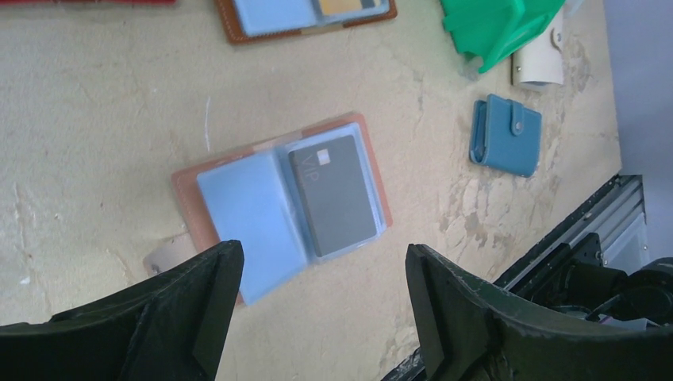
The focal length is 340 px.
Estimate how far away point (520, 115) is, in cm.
38.7
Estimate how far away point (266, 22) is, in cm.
23.8
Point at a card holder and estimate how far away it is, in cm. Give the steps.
Pixel: (505, 123)
Opposite edges: (502, 170), (510, 100)
Size in the image = √((510 − 502)² + (170 − 100)²) = 70 px
True size ≈ 7.8 cm
Distance from the camera = focal length × true size ÷ size in the image = 340 × 7.8 ÷ 70 = 37.9 cm
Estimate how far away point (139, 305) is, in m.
0.077
